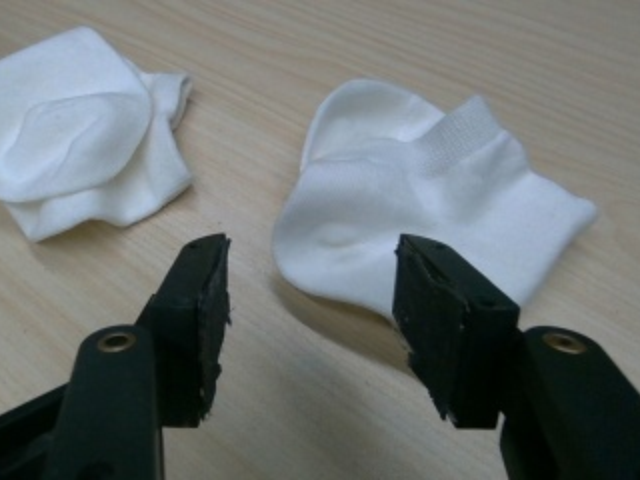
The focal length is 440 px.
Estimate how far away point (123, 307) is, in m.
0.140
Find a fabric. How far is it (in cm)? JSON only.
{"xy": [417, 171], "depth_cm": 14.9}
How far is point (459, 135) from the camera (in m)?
0.146
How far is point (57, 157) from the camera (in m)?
0.157
